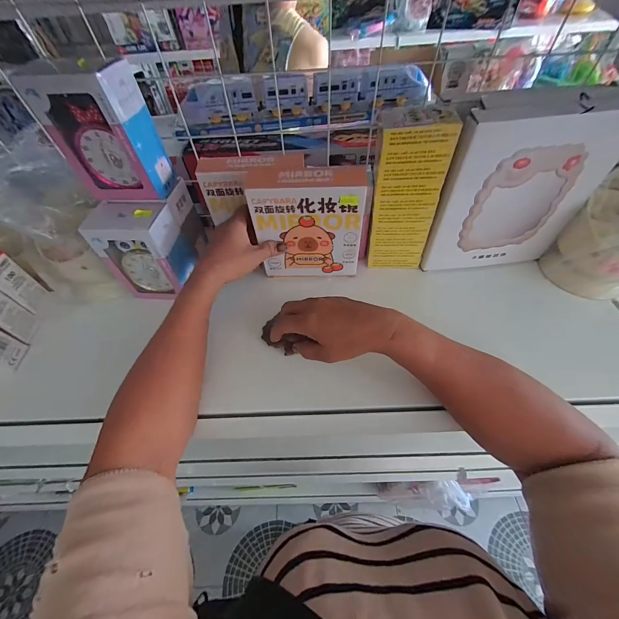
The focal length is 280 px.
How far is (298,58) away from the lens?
80.5 cm

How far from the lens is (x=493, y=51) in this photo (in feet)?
4.625

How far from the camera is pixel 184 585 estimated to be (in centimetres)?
22.4

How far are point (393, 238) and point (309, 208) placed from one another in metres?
0.138

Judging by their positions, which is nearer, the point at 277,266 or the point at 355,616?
the point at 355,616

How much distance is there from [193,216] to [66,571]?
15.70 inches

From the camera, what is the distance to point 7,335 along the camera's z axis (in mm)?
365

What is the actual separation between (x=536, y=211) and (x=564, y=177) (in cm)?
4.9

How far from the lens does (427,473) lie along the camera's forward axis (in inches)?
35.94

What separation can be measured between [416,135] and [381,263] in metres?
0.185

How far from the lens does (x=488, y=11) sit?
45.14 inches

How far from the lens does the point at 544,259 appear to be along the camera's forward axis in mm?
427

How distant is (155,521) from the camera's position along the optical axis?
0.227 metres

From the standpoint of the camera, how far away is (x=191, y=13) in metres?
1.149

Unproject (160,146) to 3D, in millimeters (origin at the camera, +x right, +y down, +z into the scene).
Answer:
(-184, -201, 350)

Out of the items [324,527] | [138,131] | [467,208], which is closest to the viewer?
[324,527]

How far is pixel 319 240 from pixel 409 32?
1.410m

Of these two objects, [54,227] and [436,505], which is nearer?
[54,227]

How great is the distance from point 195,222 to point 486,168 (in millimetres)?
395

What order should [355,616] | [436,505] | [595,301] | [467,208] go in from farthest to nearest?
[436,505] > [595,301] > [467,208] > [355,616]

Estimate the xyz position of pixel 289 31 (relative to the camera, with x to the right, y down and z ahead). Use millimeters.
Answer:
(-53, -745, 762)

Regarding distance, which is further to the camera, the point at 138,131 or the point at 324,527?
the point at 138,131

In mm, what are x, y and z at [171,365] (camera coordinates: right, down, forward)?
(-144, 59, 297)
